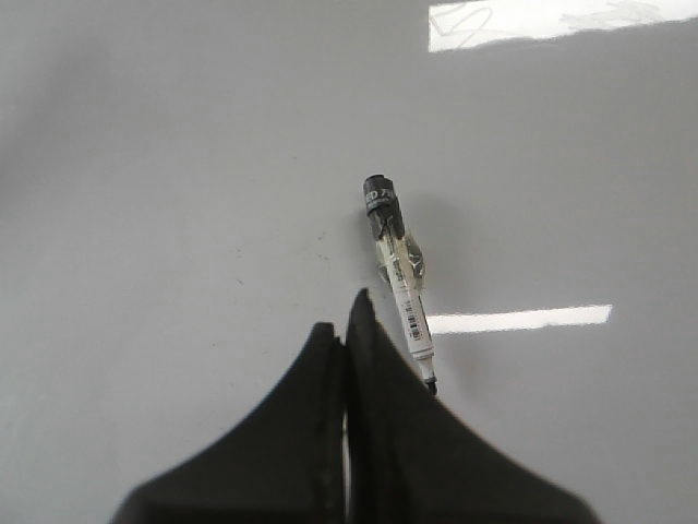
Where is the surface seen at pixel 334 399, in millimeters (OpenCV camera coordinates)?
(-3, 29, 96)

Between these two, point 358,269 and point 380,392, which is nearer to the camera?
point 380,392

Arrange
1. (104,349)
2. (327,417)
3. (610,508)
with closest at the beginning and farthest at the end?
(327,417) → (610,508) → (104,349)

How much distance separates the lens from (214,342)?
0.349 metres

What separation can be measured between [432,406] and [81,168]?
0.367 meters

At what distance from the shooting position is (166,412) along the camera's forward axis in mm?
342

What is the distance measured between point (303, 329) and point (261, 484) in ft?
0.951

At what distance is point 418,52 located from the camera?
1.257ft

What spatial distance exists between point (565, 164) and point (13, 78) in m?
0.402

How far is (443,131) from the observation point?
0.369m

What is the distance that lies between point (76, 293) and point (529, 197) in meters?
0.309

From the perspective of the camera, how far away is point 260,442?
0.071 metres

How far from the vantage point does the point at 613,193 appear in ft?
1.154

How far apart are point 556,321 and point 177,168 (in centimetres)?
27.3

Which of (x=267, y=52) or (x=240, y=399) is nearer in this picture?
(x=240, y=399)

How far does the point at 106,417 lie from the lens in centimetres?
34.4

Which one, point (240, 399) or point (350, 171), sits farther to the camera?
point (350, 171)

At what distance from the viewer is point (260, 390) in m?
0.340

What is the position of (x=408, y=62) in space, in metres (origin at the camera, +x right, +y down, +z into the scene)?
(0.042, -0.124, 0.382)

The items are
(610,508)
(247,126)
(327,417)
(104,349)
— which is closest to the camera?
(327,417)

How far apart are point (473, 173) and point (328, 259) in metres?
0.114

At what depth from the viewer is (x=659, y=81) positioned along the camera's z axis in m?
0.366

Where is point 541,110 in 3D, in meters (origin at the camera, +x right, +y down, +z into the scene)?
(0.131, -0.087, 0.367)
